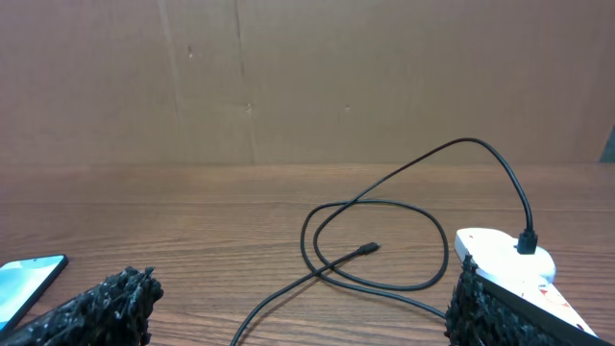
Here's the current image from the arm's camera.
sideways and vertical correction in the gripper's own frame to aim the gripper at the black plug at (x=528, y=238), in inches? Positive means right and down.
[8.0, 3.9]
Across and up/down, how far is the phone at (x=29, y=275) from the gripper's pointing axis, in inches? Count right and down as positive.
[-12.9, 7.6]
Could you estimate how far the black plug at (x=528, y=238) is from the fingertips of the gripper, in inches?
10.9
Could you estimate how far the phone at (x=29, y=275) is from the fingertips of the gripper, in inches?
17.1
